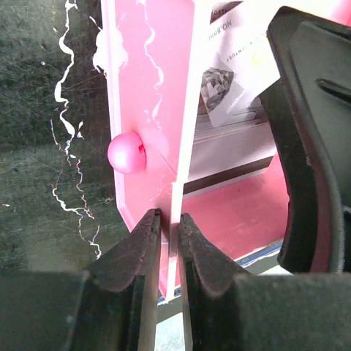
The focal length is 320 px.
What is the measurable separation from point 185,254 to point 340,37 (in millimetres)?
103

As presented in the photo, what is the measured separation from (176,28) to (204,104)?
3.27 inches

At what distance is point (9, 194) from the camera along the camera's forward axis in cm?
17.0

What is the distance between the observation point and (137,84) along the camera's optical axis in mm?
122

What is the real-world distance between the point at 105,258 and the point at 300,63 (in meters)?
0.104

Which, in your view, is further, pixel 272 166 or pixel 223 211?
pixel 272 166

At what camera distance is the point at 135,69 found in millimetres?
120

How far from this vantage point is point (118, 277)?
7.3cm

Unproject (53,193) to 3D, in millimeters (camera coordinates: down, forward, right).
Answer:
(11, 184, -72)

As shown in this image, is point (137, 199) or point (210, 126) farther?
point (210, 126)

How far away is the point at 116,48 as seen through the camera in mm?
132

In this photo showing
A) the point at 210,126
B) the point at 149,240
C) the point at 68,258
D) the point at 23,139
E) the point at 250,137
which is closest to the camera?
the point at 149,240

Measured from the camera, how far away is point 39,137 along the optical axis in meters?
0.157

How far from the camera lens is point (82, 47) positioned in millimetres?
140

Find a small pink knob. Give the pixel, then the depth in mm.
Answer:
(126, 152), 131 mm

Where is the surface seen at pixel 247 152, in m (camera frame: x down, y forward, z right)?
(-0.015, 0.213, 0.048)

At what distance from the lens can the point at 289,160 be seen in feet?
0.595
